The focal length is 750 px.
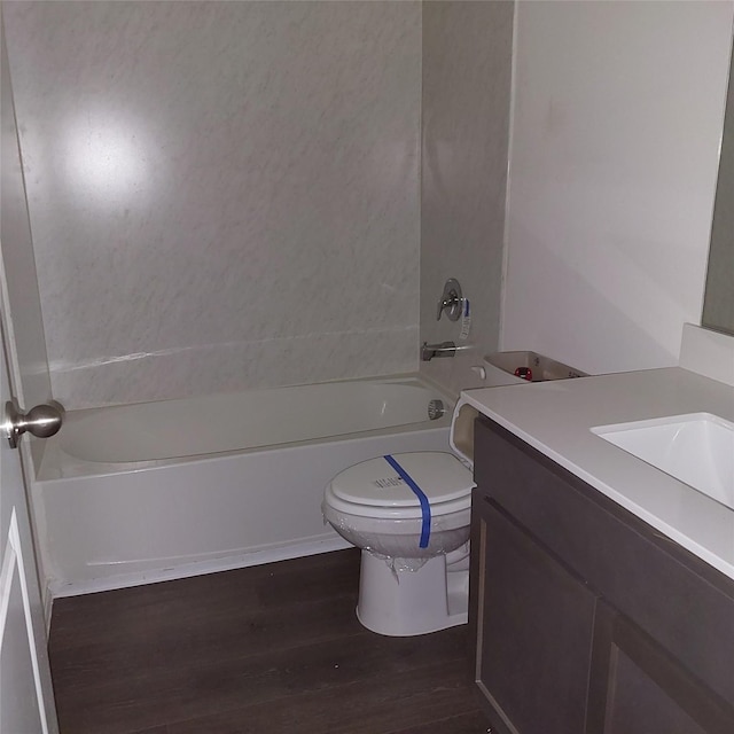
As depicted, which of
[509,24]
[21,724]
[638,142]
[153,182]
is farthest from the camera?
[153,182]

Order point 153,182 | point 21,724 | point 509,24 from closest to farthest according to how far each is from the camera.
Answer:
point 21,724 → point 509,24 → point 153,182

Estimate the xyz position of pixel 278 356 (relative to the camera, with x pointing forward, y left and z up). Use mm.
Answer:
(3182, 376, 46)

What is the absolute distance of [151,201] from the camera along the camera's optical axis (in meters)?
2.87

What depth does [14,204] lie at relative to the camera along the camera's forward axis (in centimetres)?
250

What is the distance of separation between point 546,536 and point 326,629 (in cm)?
108

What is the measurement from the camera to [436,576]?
2.18 metres

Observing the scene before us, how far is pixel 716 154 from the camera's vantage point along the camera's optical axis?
5.23 ft

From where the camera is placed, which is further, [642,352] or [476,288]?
[476,288]

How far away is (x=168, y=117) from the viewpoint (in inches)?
111

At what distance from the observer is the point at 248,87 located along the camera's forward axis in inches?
113

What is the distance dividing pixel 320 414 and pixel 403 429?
628mm

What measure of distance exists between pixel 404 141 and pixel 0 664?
8.83 feet

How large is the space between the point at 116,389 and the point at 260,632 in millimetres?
1259

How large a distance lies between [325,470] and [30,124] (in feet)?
5.32

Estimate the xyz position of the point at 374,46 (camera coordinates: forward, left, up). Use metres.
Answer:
(3.00, -0.03, 1.28)

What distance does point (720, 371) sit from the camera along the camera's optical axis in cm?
162

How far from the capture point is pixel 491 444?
1519mm

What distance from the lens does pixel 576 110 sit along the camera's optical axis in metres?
2.06

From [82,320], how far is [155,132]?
77cm

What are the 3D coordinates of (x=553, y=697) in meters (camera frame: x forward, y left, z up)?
(1.37, -0.34, -0.60)

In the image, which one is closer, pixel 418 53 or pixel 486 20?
pixel 486 20

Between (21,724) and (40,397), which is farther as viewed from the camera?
(40,397)
